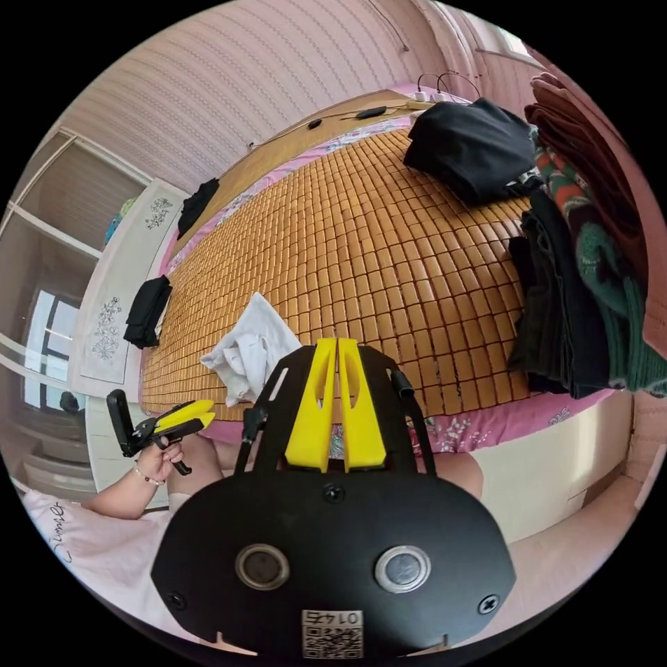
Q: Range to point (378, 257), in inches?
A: 12.5 in from the camera.
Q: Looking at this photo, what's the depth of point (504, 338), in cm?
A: Roughly 19.9 cm.
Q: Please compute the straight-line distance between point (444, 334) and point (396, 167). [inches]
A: ~16.6 in
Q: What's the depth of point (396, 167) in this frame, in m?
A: It's roughly 0.365 m from the lens.
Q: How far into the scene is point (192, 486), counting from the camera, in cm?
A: Roughly 32.3 cm from the viewpoint.
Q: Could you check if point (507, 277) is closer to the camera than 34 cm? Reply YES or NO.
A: YES
